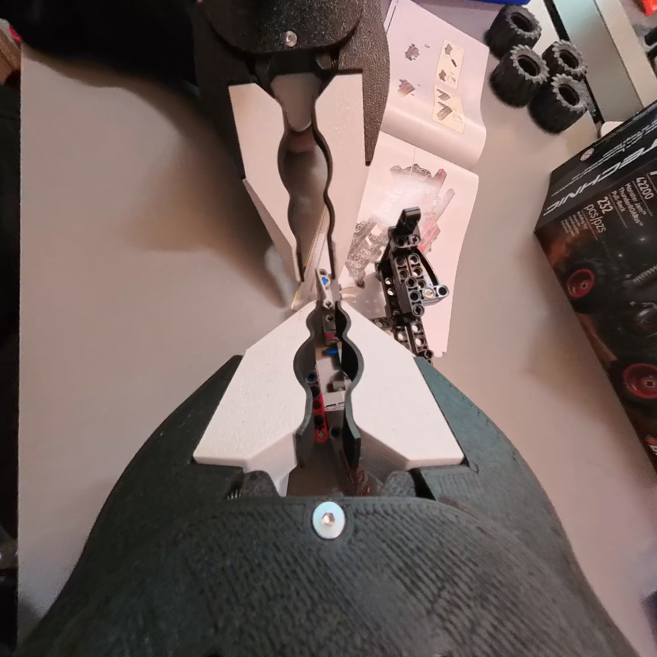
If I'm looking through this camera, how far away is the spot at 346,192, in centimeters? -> 15.3
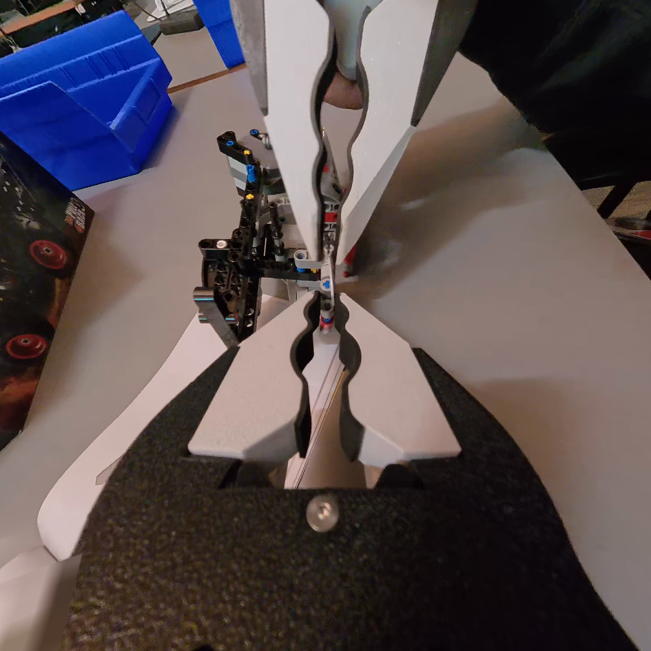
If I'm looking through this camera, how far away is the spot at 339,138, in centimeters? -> 29.1
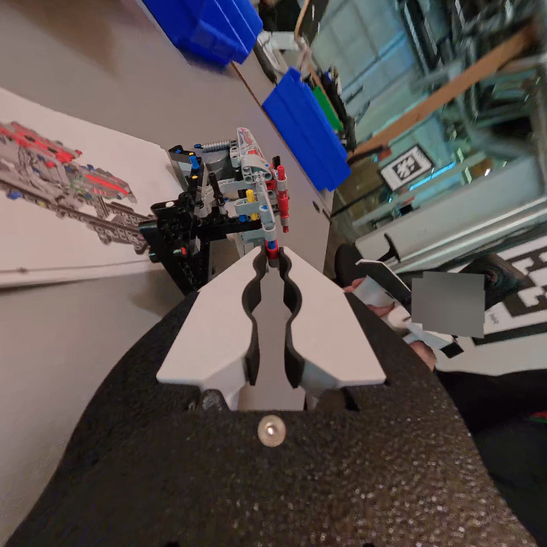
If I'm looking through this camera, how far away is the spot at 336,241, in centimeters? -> 343.4
